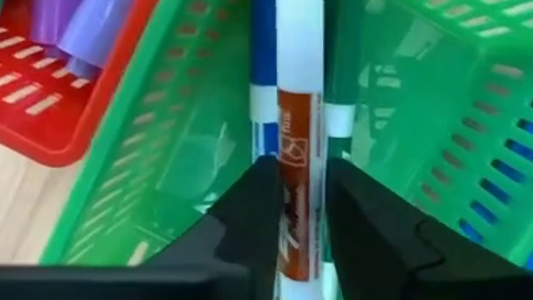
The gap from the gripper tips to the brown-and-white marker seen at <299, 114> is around 23 millimetres.
